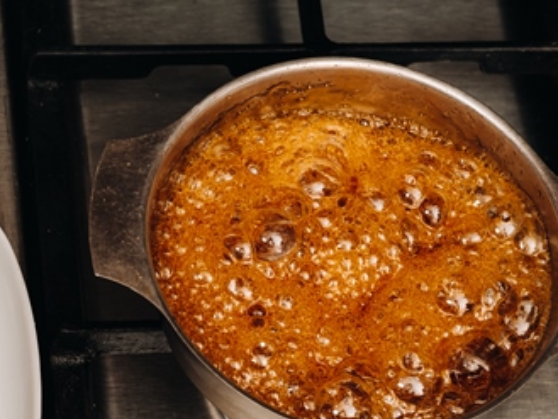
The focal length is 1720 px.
Can u tell how long the saucepan side handle at pixel (124,212) is
Answer: ~0.052 meters
How far from the camera would you say the boiling sugar caramel is?
Answer: ~0.645 meters
Depth to the saucepan side handle at pixel (124,212), please.
Answer: ~0.614 meters
